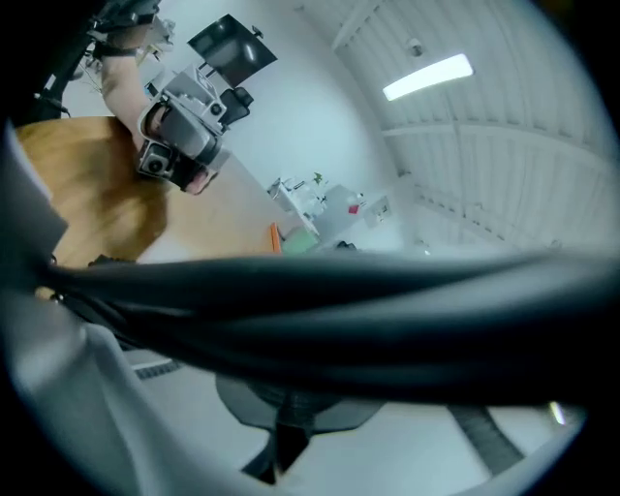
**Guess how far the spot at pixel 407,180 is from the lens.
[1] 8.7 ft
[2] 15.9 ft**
1

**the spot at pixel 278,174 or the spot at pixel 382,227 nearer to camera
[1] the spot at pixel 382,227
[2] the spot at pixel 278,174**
2

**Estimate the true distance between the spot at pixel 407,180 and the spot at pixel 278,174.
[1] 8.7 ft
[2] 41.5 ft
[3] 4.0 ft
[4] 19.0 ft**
1

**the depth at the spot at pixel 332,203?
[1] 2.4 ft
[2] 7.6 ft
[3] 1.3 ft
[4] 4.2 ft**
2

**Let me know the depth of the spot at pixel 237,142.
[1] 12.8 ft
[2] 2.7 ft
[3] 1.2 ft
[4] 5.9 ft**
4

